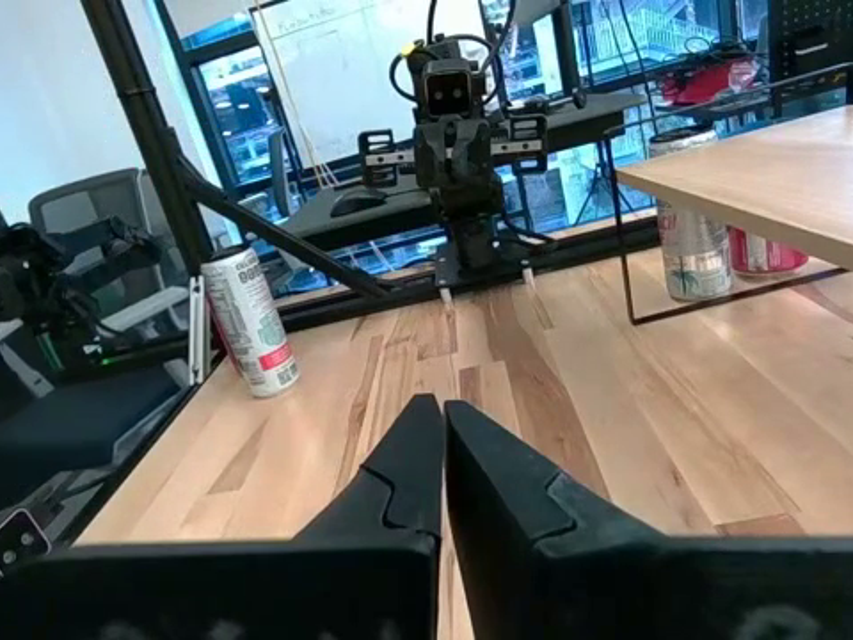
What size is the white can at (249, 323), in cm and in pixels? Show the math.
Physical span ≈ 15.8 cm
Edges: (224, 249), (273, 394)
Span in the image = √((273 - 224)² + (394 - 249)²) = 153 px
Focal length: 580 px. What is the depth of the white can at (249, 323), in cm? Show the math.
Distance from the camera = focal length × physical span / span in the image = 580 × 15.8 / 153 = 59.9 cm
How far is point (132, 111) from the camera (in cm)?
70.0
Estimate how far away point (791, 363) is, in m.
0.418
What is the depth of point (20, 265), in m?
0.739
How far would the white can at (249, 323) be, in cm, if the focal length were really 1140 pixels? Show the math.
Distance from the camera = focal length × physical span / span in the image = 1140 × 15.8 / 153 = 117.7 cm
